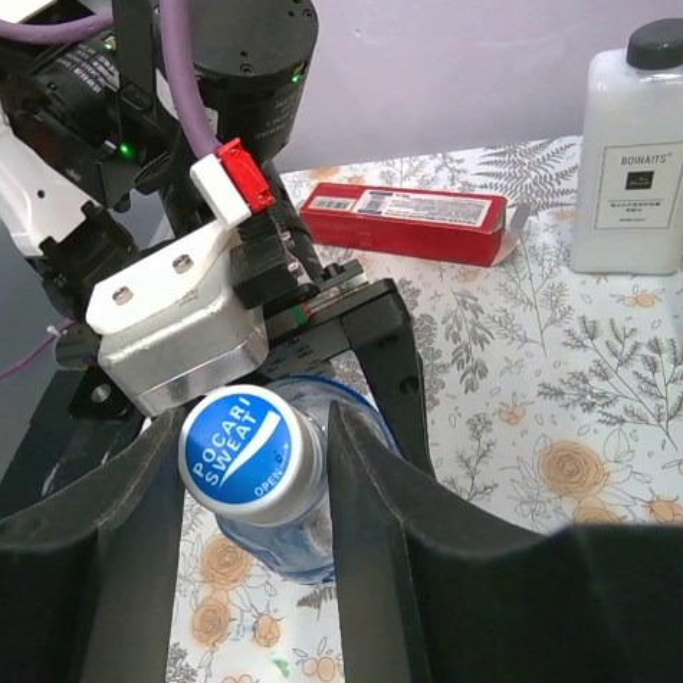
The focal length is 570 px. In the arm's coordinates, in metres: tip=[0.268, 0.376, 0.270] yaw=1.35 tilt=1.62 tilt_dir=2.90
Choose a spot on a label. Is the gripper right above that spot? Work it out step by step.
Label: at (642, 176)
Where the gripper would land: (391, 661)
Gap right in the image ~ 0.221 m
Gap up in the image ~ 0.252 m
Image right, in the arm's axes = (cos(yaw), sin(yaw)) = (cos(1.35), sin(1.35)) = (0.219, 0.976)
Image up, in the arm's axes = (-sin(yaw), cos(yaw)) = (-0.976, 0.219)
Move = gap right * image right + gap up * image up = 0.221 * (0.219, 0.976) + 0.252 * (-0.976, 0.219) = (-0.198, 0.271) m
Goal = tip + move = (0.268, 0.376) + (-0.198, 0.271) = (0.070, 0.647) m
Distance to move = sqrt((-0.198)**2 + 0.271**2) = 0.336 m
Lined up (within 0.02 m)? 0.336 >= 0.02, so no
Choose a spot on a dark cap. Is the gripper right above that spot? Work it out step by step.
Dark cap: at (663, 43)
Where the gripper would land: (391, 661)
Gap right in the image ~ 0.223 m
Gap up in the image ~ 0.260 m
Image right, in the arm's axes = (cos(yaw), sin(yaw)) = (cos(1.35), sin(1.35)) = (0.219, 0.976)
Image up, in the arm's axes = (-sin(yaw), cos(yaw)) = (-0.976, 0.219)
Move = gap right * image right + gap up * image up = 0.223 * (0.219, 0.976) + 0.260 * (-0.976, 0.219) = (-0.205, 0.275) m
Goal = tip + move = (0.268, 0.376) + (-0.205, 0.275) = (0.063, 0.651) m
Distance to move = sqrt((-0.205)**2 + 0.275**2) = 0.343 m
Lined up (within 0.02 m)? 0.343 >= 0.02, so no
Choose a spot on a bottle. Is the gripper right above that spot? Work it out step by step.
Bottle: at (654, 104)
Where the gripper would land: (391, 661)
Gap right in the image ~ 0.220 m
Gap up in the image ~ 0.251 m
Image right, in the arm's axes = (cos(yaw), sin(yaw)) = (cos(1.35), sin(1.35)) = (0.219, 0.976)
Image up, in the arm's axes = (-sin(yaw), cos(yaw)) = (-0.976, 0.219)
Move = gap right * image right + gap up * image up = 0.220 * (0.219, 0.976) + 0.251 * (-0.976, 0.219) = (-0.197, 0.270) m
Goal = tip + move = (0.268, 0.376) + (-0.197, 0.270) = (0.071, 0.646) m
Distance to move = sqrt((-0.197)**2 + 0.270**2) = 0.334 m
Lined up (within 0.02 m)? 0.334 >= 0.02, so no
